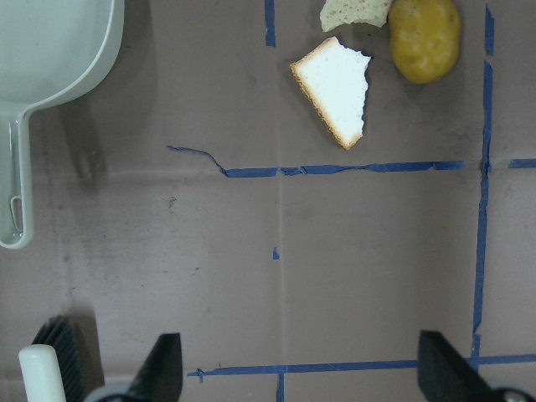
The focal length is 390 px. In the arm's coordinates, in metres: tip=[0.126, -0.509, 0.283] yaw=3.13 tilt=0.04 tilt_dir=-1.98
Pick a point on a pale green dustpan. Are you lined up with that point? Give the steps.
Pale green dustpan: at (59, 43)
Going straight down, the gripper lands at: (277, 232)
Error right in the image ≈ -0.228 m
Error up in the image ≈ 0.211 m
Image right, in the arm's axes = (cos(yaw), sin(yaw)) = (cos(3.13), sin(3.13)) = (-1.000, 0.012)
Image up, in the arm's axes = (-sin(yaw), cos(yaw)) = (-0.012, -1.000)
Move = error right × image right + error up × image up = -0.228 × (-1.000, 0.012) + 0.211 × (-0.012, -1.000) = (0.225, -0.214) m
New position = tip + move = (0.126, -0.509) + (0.225, -0.214) = (0.351, -0.723) m
Length of the move = √(0.225² + (-0.214)²) = 0.311 m
Lined up (within 0.02 m)? 0.311 ≥ 0.02, so no
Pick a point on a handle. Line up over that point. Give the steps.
Handle: at (15, 169)
Going straight down, the gripper lands at: (277, 232)
Error right in the image ≈ -0.245 m
Error up in the image ≈ 0.078 m
Image right, in the arm's axes = (cos(yaw), sin(yaw)) = (cos(3.13), sin(3.13)) = (-1.000, 0.012)
Image up, in the arm's axes = (-sin(yaw), cos(yaw)) = (-0.012, -1.000)
Move = error right × image right + error up × image up = -0.245 × (-1.000, 0.012) + 0.078 × (-0.012, -1.000) = (0.244, -0.081) m
New position = tip + move = (0.126, -0.509) + (0.244, -0.081) = (0.370, -0.590) m
Length of the move = √(0.244² + (-0.081)²) = 0.257 m
Lined up before the move (within 0.02 m)? 0.257 ≥ 0.02, so no
